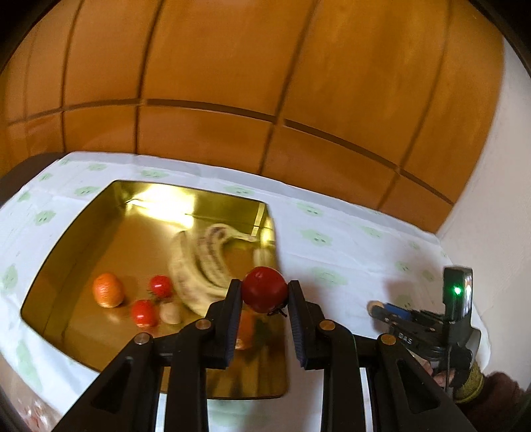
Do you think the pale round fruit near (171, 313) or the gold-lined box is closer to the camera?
The pale round fruit.
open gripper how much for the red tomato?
2.6 centimeters.
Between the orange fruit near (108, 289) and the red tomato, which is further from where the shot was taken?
The orange fruit.
